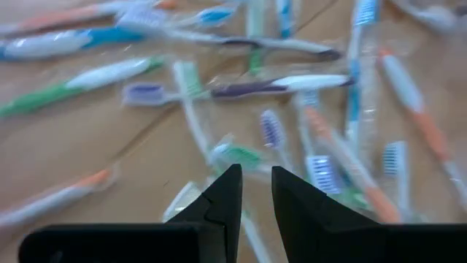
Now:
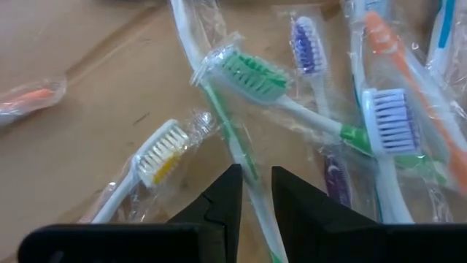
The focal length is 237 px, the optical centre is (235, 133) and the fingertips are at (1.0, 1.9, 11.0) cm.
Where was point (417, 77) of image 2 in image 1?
[339, 144]
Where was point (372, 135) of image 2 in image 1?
[314, 183]
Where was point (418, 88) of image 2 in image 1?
[341, 151]
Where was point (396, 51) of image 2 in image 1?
[325, 129]
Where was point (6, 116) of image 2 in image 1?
[78, 193]
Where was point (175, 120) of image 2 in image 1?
[193, 181]
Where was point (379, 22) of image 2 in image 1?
[313, 111]
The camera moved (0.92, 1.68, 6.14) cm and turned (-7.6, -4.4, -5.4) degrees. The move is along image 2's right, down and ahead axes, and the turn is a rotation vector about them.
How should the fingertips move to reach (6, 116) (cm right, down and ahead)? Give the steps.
Same point in image 1: (78, 193)
Lens distortion: small
Without the rotation = (78, 193) rotated by (7.6, 4.4, 5.4) degrees = (103, 145)
Parallax in x = 103 - 6 = 97 px
Pixels from centre = 103 - 235 = -132 px
Depth = (focal length * move right - pixels from centre * move ahead) / parallax = (237 * 0.92 - (-132) * 6.14) / 97 = (218.04 - (-810.48)) / 97 = 1028.52 / 97 = 10.6 cm
Right of the camera: about -10.4 cm
Down from the camera: about -0.8 cm
From the fingertips = (right, down, depth) - fingertips = (-10.4, -0.8, 10.6) - (1.0, 1.9, 11.0) = (-11.4, -2.7, -0.4) cm
Would closing now pinch that exact spot? no
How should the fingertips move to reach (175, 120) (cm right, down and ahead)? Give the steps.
Same point in image 1: (193, 181)
Lens distortion: small
Without the rotation = (193, 181) rotated by (7.6, 4.4, 5.4) degrees = (209, 145)
Parallax in x = 209 - 175 = 34 px
Pixels from centre = 209 - 235 = -26 px
Depth = (focal length * move right - pixels from centre * move ahead) / parallax = (237 * 0.92 - (-26) * 6.14) / 34 = (218.04 - (-159.64)) / 34 = 377.68 / 34 = 11.1 cm
Right of the camera = (x - centre x) * depth / focal length = (175 - 235) * 11.1 / 237 = -2.8 cm
Down from the camera = (y - centre y) * depth / focal length = (120 - 133) * 11.1 / 237 = -0.6 cm
From the fingertips = (right, down, depth) - fingertips = (-2.8, -0.6, 11.1) - (1.0, 1.9, 11.0) = (-3.8, -2.5, 0.1) cm
Would closing now pinch that exact spot? no
